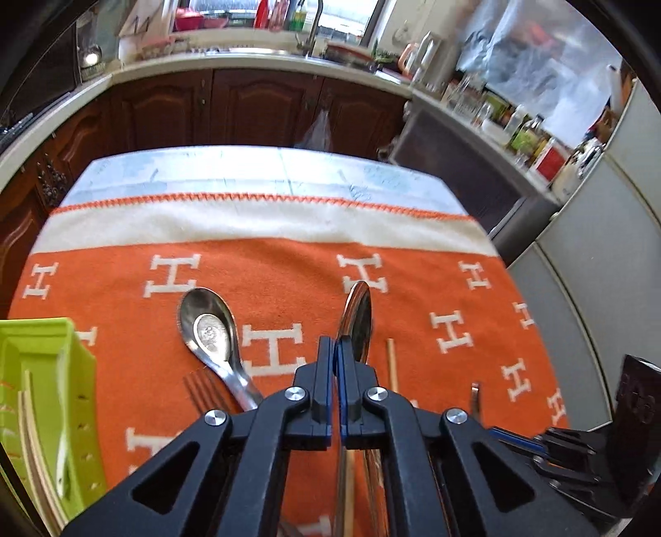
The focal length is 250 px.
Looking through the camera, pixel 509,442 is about 11.5 centimetres away.
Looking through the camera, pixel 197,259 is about 20.3 centimetres away.
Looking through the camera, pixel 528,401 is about 20.3 centimetres away.
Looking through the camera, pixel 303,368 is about 9.9 centimetres away.
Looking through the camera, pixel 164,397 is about 13.3 centimetres away.
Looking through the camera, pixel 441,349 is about 21.7 centimetres away.
